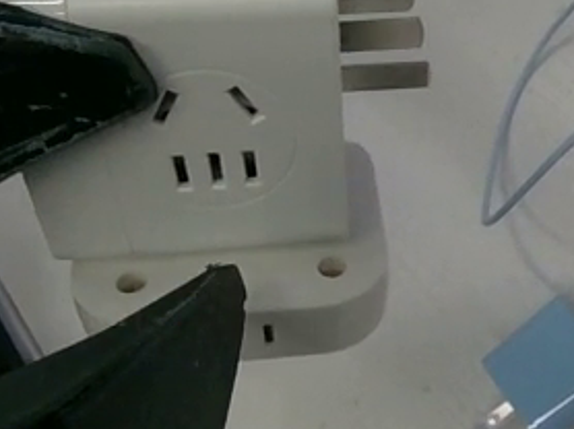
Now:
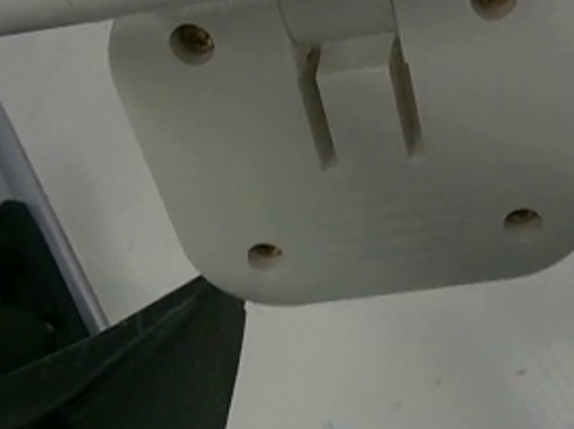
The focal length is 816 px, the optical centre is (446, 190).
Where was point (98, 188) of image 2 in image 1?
[41, 253]
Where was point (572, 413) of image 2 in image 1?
[469, 418]
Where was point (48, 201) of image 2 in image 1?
out of view
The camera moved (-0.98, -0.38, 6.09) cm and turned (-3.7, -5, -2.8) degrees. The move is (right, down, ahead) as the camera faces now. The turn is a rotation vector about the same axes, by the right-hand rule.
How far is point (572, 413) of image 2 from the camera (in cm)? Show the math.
Match in image 1: (469, 418)
Lens distortion: small
Without the rotation = (469, 418) rotated by (3.7, 5, 2.8) degrees = (530, 366)
Parallax in y = 366 − 413 = -47 px
Pixels from centre = 366 − 190 = 176 px
Depth = (focal length × move down − pixels from centre × move ahead) / parallax = (816 × (-0.38) − 176 × 6.09) / (-47) = (-310.08 − 1071.84) / (-47) = -1381.92 / (-47) = 29.4 cm
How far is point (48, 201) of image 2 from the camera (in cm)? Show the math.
Match in image 1: out of view, so can't triangulate
Depth ≈ 47.1 cm
